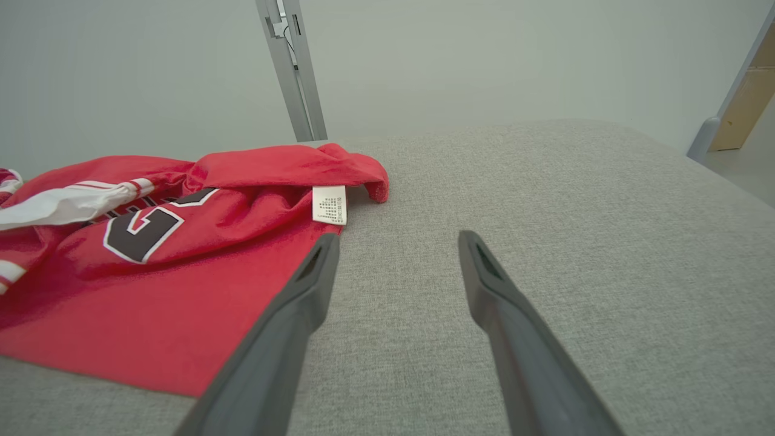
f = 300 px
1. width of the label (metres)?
0.025 m.
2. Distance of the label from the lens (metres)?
0.236 m.
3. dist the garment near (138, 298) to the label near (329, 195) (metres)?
0.145 m.
